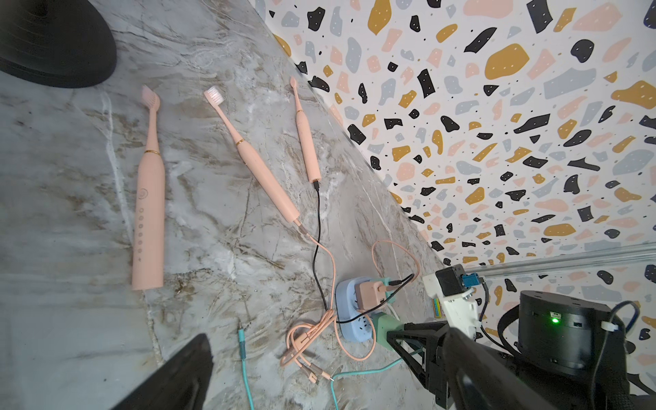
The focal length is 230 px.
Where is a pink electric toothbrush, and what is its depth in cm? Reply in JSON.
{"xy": [301, 118], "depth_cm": 44.6}
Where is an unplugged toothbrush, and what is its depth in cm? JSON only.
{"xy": [149, 211], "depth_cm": 23.1}
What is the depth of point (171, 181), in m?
0.27
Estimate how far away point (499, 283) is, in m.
0.80
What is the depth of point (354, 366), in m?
0.40
